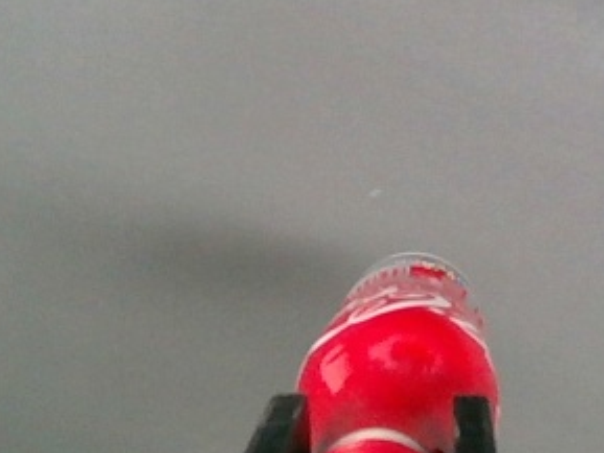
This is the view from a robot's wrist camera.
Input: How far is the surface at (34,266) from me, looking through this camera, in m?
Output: 0.694 metres
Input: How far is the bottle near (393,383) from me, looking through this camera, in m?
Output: 0.160 metres
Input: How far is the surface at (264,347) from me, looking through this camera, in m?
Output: 0.667 metres
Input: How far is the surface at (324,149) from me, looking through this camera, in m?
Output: 0.625 metres
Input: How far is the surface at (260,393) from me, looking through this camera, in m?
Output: 0.675 metres
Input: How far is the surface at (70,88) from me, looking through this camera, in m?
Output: 0.659 metres
